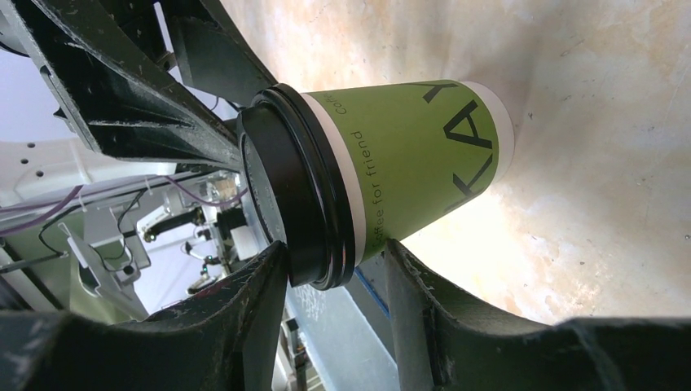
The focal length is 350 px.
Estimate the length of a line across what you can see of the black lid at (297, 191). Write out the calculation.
Actual size ~ 7.8 cm
Edge pixels: (264, 90), (329, 286)
Apparent size = sqrt((329 - 264)**2 + (286 - 90)**2) = 206 px
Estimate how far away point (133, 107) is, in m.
0.172
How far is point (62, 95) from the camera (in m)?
0.158
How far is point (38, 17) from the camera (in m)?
0.133
